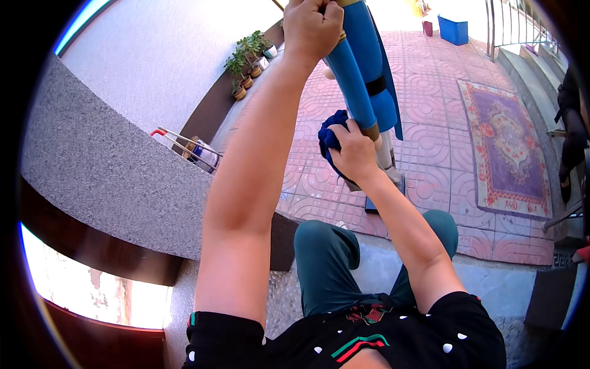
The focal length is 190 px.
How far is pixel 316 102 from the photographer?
144.3 centimetres

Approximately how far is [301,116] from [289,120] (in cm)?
135.8

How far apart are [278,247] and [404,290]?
2.017 feet

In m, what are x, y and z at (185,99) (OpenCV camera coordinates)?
(-1.371, -1.025, 1.590)

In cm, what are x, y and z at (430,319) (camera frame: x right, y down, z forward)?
(16.2, 17.1, 16.9)

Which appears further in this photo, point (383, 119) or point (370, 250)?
point (370, 250)

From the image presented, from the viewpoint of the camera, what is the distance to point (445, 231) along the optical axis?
34.2cm

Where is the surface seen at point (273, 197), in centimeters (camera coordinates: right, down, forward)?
(-4.1, 0.6, 21.6)

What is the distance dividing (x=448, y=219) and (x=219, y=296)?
0.487m

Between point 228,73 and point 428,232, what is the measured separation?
2.503 m

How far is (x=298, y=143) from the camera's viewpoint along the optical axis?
53.24 inches

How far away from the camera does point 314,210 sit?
3.475 feet

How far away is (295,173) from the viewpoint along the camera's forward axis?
1.232 m

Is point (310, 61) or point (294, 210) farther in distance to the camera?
point (294, 210)

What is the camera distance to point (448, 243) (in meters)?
0.327

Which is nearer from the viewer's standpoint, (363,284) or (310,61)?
(310,61)

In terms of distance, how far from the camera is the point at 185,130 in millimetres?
1676

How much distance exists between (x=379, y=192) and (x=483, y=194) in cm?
82.7

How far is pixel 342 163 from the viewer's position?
353 mm

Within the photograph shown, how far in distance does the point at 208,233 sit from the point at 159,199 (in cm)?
34.4

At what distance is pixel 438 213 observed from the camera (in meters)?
0.384

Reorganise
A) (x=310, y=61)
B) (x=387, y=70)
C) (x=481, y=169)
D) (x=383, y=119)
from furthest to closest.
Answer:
1. (x=481, y=169)
2. (x=383, y=119)
3. (x=387, y=70)
4. (x=310, y=61)

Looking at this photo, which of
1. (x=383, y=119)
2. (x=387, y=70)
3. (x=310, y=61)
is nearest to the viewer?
(x=310, y=61)
